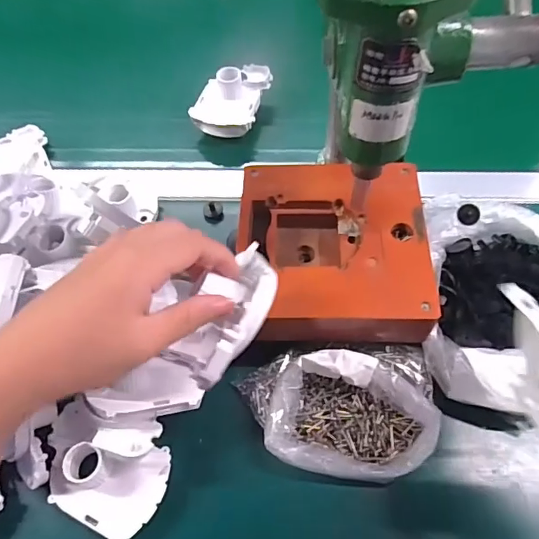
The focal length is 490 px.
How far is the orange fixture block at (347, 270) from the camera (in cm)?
41.1
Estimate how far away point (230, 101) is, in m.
0.529
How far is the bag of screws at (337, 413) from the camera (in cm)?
36.3
